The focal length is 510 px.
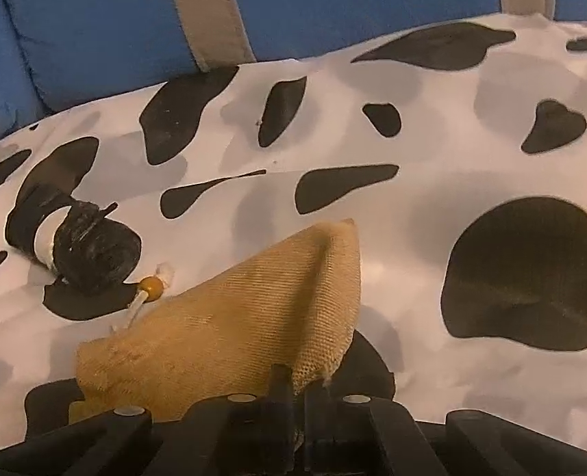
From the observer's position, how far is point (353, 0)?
1.057 ft

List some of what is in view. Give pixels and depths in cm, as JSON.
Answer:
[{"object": "tan burlap drawstring pouch", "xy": [229, 333], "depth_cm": 16.7}, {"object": "orange bead", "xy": [149, 286], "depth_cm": 24.7}]

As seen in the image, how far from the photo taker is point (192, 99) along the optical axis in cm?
35.8

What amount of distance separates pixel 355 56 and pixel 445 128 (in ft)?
0.35

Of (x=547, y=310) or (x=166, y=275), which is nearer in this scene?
(x=547, y=310)

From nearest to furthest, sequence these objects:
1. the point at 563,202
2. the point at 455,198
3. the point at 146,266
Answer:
the point at 563,202 < the point at 455,198 < the point at 146,266

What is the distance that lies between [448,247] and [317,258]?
68 millimetres

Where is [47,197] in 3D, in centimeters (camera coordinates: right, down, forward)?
(-15.1, -2.6, 29.0)

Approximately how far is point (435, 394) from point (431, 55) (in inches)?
8.37

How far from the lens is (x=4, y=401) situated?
218 millimetres

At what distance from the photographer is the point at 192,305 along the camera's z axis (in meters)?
0.18

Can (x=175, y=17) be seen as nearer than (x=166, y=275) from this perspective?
No

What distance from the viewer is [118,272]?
0.26 m

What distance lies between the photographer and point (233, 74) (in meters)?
0.36

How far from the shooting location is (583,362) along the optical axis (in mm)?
153

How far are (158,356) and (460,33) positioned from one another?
26.8cm

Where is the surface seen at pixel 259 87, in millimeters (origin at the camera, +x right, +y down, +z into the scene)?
(-23, -103, 340)

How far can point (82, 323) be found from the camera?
0.24 metres
